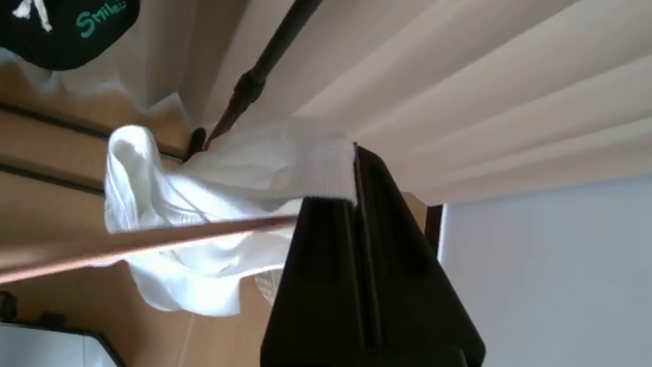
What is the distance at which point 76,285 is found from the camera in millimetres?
1054

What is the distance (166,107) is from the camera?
1.248 m

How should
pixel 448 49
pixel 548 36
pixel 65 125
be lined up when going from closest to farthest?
1. pixel 548 36
2. pixel 448 49
3. pixel 65 125

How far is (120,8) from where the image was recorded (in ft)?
1.976

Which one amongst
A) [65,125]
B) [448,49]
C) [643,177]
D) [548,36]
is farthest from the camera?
[65,125]

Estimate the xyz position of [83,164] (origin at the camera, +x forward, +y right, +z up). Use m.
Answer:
(1.111, -0.709, 0.055)

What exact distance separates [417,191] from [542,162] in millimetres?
571

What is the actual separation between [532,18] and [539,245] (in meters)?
0.812

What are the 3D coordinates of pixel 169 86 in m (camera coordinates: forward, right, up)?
(1.139, -0.468, 0.290)

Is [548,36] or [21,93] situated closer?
[548,36]

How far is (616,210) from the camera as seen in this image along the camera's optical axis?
0.995m

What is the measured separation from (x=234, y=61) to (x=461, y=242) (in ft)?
3.456

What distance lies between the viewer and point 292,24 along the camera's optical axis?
0.355 meters

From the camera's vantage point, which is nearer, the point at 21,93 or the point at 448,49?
the point at 448,49

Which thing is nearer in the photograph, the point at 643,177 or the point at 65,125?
the point at 643,177

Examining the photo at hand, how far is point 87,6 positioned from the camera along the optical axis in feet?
1.825

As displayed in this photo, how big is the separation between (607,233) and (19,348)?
1.385 metres

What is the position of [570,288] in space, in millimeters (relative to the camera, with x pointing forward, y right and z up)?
(1051, 660, -282)

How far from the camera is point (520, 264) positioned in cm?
120.1

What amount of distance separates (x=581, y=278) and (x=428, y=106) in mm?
639

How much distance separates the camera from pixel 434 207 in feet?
5.304

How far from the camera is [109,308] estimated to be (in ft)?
3.544

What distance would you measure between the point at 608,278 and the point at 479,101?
58.7cm
